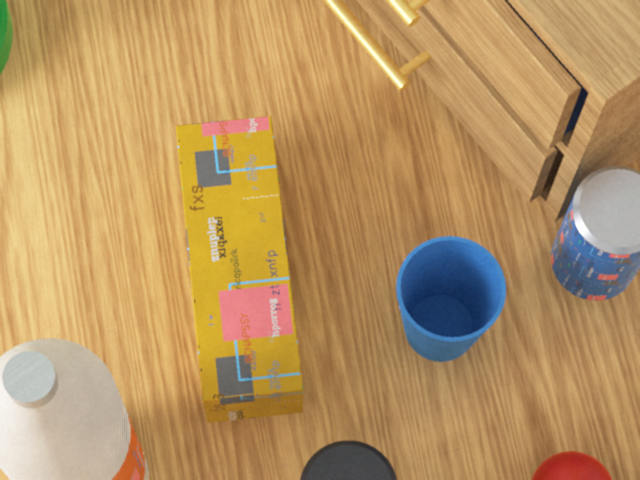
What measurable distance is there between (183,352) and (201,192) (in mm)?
125

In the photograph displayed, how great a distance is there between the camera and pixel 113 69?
141.2cm

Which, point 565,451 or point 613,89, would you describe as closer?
point 613,89

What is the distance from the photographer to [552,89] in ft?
3.877

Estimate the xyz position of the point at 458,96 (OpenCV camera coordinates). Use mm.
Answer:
(105, -108, 1350)

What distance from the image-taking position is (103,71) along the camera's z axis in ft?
4.631

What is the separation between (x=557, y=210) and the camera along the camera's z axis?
1.355 meters

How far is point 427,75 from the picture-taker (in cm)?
138.2

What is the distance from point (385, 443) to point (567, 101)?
30.3cm

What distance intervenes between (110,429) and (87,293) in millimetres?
287

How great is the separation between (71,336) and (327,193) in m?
0.224

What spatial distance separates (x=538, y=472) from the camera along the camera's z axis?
50.17 inches

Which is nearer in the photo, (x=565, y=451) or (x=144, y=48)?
(x=565, y=451)

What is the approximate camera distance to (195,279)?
4.210 ft

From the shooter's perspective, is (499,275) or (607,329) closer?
(499,275)

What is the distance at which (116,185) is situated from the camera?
54.39 inches

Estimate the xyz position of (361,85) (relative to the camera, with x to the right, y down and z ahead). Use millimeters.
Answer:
(33, -122, 1410)
